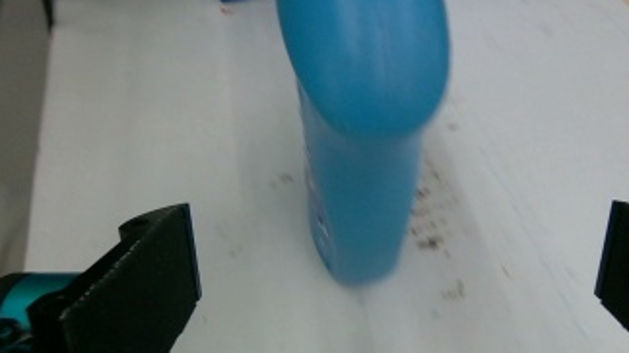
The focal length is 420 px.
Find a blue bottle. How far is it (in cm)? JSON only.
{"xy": [362, 8], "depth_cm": 11.7}
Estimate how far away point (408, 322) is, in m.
0.236
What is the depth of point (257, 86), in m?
0.327
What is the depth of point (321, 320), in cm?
23.7
